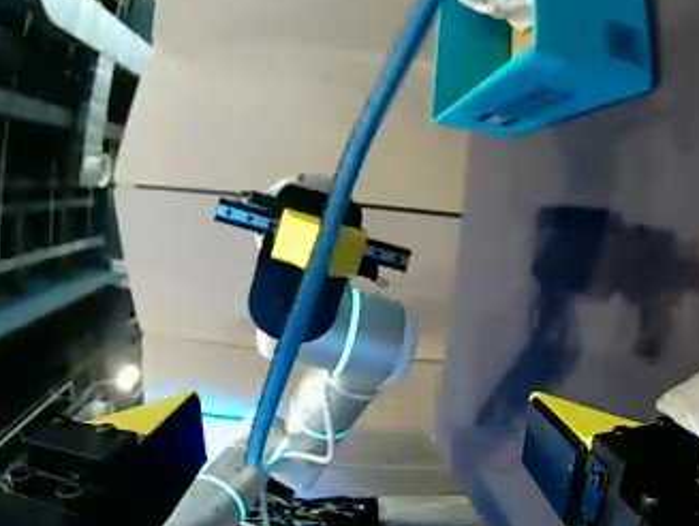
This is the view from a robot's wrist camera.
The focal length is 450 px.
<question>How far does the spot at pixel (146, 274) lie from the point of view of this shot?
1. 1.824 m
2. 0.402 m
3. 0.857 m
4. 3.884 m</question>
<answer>1.</answer>
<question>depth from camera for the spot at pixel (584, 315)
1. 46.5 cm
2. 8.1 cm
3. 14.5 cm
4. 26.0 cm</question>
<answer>1.</answer>
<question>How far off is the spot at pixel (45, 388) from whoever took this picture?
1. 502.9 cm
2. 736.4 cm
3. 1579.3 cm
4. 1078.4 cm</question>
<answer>1.</answer>
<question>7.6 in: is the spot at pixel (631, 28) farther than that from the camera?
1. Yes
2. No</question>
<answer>1.</answer>
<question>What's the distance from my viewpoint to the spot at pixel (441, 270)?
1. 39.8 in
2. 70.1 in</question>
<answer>2.</answer>
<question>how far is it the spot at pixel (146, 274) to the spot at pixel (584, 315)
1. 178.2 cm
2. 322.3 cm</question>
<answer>1.</answer>
